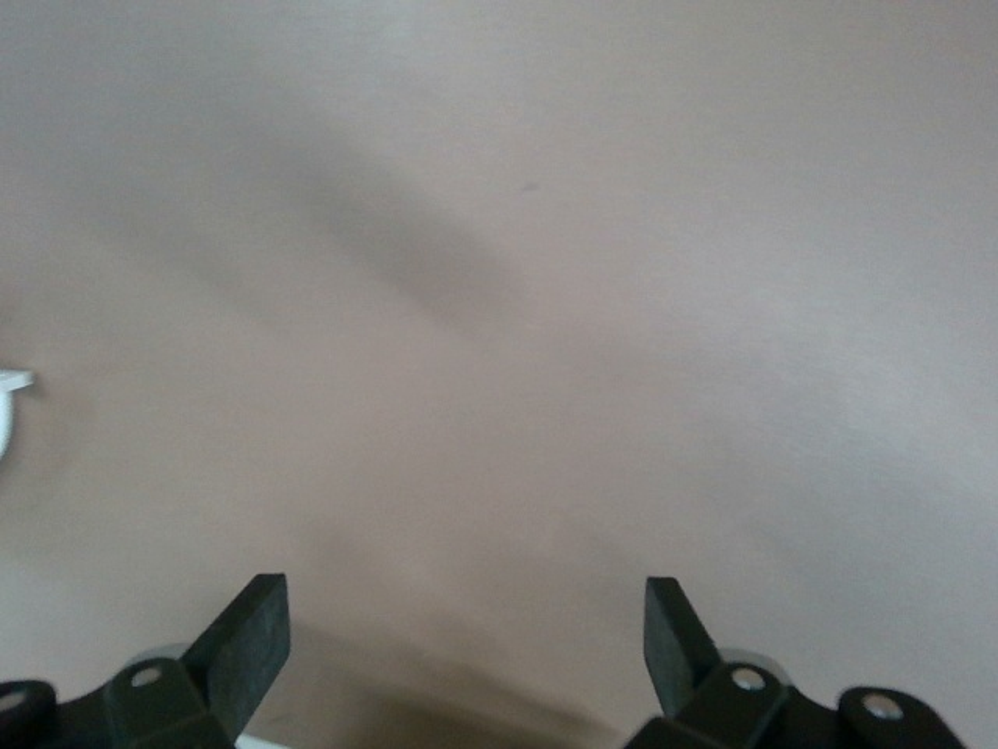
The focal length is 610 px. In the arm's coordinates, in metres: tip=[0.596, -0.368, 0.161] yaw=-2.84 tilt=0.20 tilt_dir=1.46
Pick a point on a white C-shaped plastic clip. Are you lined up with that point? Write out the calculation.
White C-shaped plastic clip: at (11, 378)
Going straight down, the gripper lands at: (508, 414)
Gap right in the image: about -0.281 m
Gap up in the image: about 0.020 m
Image right, in the arm's axes = (cos(yaw), sin(yaw)) = (cos(-2.84), sin(-2.84)) = (-0.955, -0.297)
Image up, in the arm's axes = (-sin(yaw), cos(yaw)) = (0.297, -0.955)
Move = gap right * image right + gap up * image up = -0.281 * (-0.955, -0.297) + 0.020 * (0.297, -0.955) = (0.274, 0.064) m
Target = tip + move = (0.596, -0.368) + (0.274, 0.064) = (0.870, -0.304) m
Distance to move = sqrt(0.274^2 + 0.064^2) = 0.281 m
Lined up (within 0.02 m)? 0.281 >= 0.02, so no
